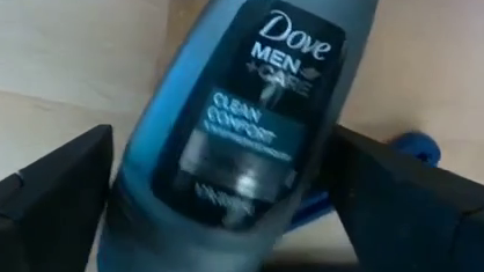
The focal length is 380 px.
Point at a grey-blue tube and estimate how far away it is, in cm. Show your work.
Position in the image: (221, 156)
Endpoints: (163, 79), (318, 157)
Size in the image = √((318 − 163)² + (157 − 79)²) = 174 px
Actual size ≈ 3.9 cm
Distance = focal length × actual size / size in the image = 380 × 3.9 / 174 = 8.5 cm
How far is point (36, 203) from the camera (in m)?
0.06
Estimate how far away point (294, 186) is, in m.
0.08
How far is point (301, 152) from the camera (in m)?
0.08
